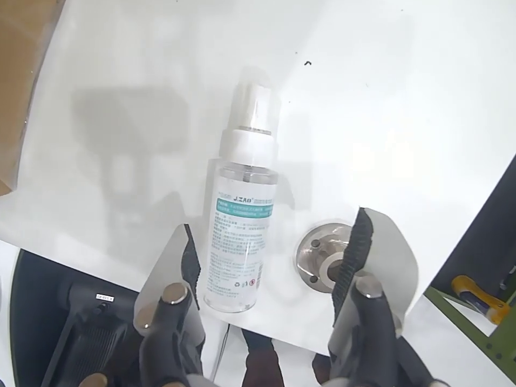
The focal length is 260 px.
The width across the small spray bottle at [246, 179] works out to 3.7cm.
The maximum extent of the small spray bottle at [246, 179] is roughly 14.9cm.
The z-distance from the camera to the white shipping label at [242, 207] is 15.8cm.
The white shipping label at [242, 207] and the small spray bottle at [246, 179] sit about 1.7cm from each other.
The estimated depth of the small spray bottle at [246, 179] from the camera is 15.6cm.
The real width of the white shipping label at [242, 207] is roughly 3.6cm.
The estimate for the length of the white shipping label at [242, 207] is 8.1cm.
